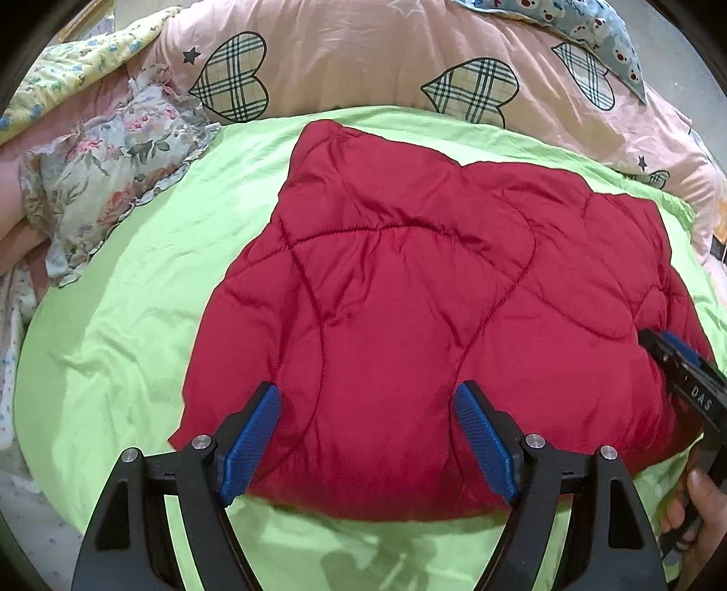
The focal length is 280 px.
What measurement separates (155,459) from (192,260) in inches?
11.21

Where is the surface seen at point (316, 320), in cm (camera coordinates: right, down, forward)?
(-2.5, 0.9, 14.5)

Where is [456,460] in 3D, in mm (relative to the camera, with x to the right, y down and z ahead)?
(42, 71, 110)

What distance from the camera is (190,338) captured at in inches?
9.10

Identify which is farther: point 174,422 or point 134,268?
point 134,268

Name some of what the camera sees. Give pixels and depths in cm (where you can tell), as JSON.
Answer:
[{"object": "red quilted jacket", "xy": [408, 296], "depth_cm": 15.2}, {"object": "lime-green sheet", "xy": [136, 319], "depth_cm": 24.4}, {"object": "yellow flowered blanket", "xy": [68, 68]}, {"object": "floral garment", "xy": [104, 182]}]

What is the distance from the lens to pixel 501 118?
0.421 m

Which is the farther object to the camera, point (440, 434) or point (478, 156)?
point (478, 156)

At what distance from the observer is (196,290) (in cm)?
26.4

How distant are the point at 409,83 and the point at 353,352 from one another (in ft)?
1.795

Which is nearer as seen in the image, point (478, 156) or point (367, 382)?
point (367, 382)

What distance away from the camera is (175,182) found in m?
0.402

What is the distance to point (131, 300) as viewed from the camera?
0.261m

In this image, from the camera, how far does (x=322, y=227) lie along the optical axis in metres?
0.175

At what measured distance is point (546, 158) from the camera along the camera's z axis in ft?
1.417

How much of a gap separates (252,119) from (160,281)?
1.337 ft

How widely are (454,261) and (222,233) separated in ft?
0.917

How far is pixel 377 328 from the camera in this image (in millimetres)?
143
